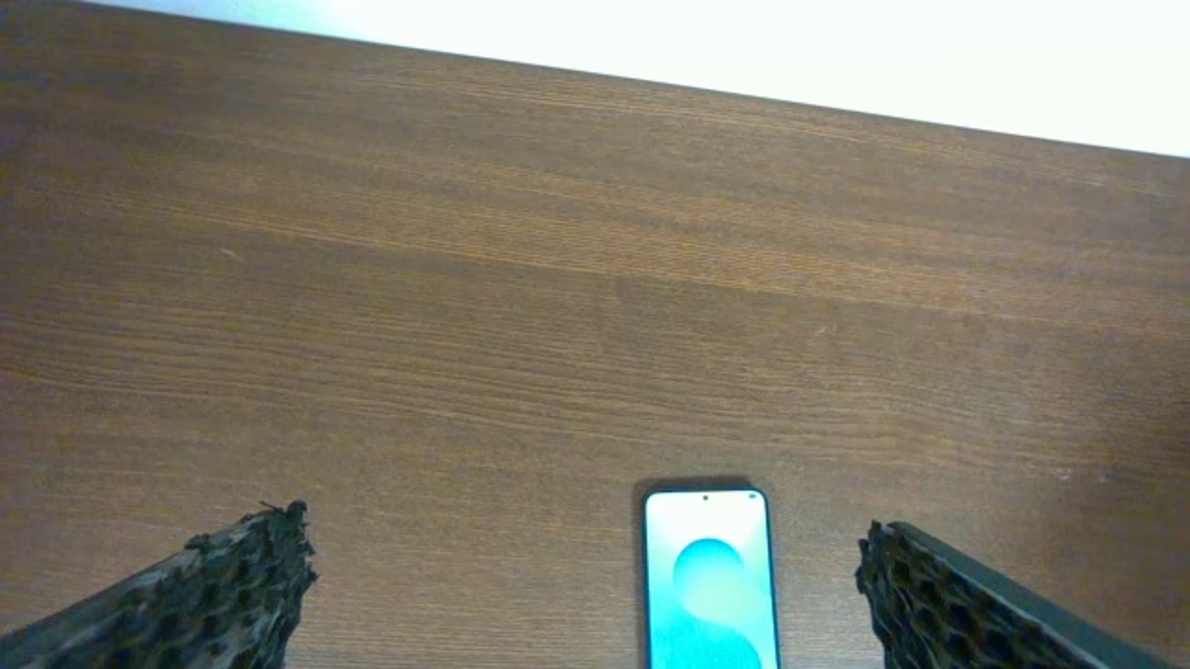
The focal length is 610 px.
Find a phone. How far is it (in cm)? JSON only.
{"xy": [709, 545], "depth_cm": 35.1}
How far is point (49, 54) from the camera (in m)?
0.389
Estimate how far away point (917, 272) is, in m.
0.418
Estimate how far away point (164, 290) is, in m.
0.362
